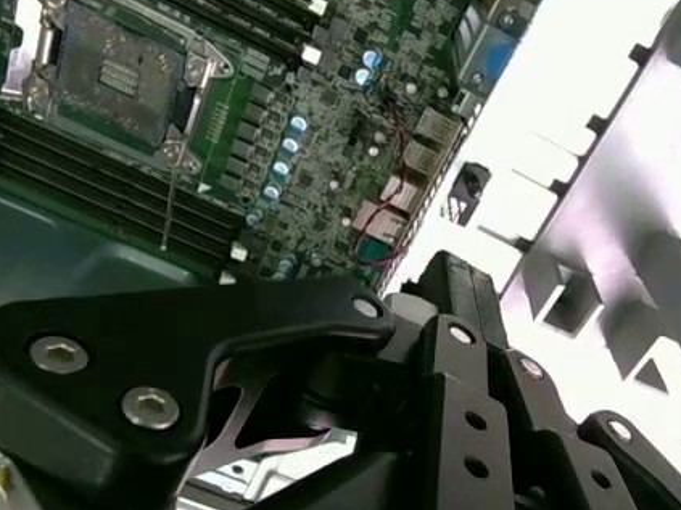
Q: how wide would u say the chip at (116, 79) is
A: roughly 5.8 centimetres
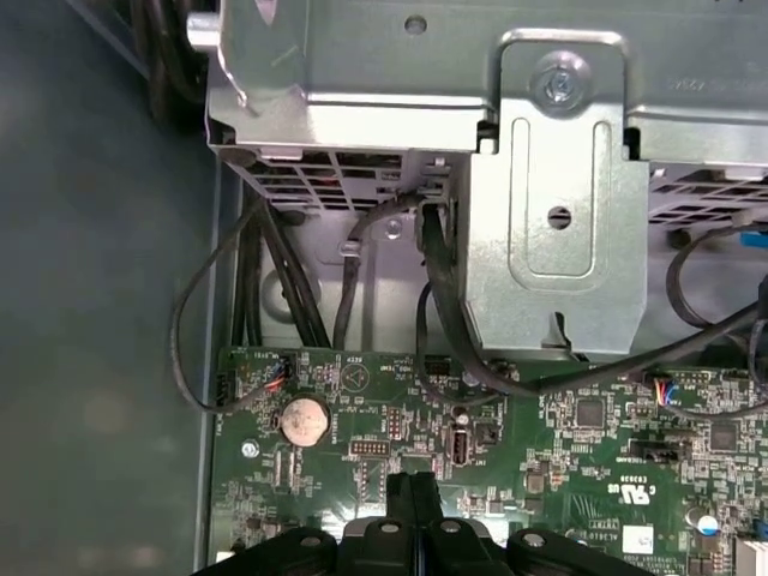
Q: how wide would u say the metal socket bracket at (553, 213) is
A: roughly 4.8 centimetres
